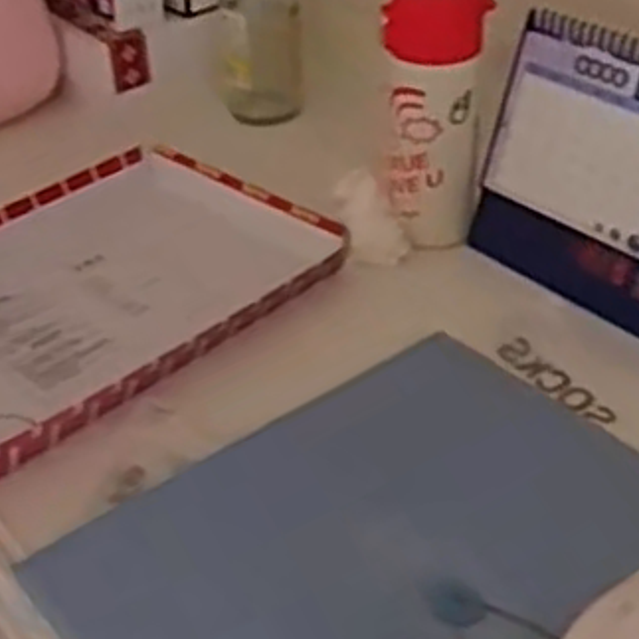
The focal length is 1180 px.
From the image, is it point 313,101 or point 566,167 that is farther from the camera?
point 313,101

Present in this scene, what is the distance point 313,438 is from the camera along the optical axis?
2.397 feet

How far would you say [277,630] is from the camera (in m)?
0.727

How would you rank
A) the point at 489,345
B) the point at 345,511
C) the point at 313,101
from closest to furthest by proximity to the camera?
the point at 345,511, the point at 489,345, the point at 313,101

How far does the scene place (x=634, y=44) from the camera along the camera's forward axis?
75.9 cm

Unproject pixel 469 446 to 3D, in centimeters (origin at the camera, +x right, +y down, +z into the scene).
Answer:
(9.2, 7.7, 74.0)

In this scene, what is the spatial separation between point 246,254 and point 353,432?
0.177 metres

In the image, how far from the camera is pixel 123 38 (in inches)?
40.80

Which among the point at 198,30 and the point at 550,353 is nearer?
the point at 550,353

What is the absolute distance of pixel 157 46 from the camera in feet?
3.424

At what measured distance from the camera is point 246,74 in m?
1.038

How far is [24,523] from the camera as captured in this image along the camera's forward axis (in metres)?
0.717

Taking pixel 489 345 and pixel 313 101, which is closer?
pixel 489 345

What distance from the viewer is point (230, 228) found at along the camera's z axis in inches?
34.64

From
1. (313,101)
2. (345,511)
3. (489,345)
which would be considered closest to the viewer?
(345,511)

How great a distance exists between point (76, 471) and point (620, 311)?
1.191 ft

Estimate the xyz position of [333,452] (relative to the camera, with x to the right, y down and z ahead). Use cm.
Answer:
(0.8, 8.1, 72.8)

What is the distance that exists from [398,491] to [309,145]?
1.368 ft

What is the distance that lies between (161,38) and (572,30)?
0.405 m

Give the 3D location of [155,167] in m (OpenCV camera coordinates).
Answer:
(-0.133, -0.124, 0.950)

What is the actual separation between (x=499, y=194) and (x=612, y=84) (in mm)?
115

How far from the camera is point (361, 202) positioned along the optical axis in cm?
87.3

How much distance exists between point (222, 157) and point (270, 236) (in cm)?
24.2
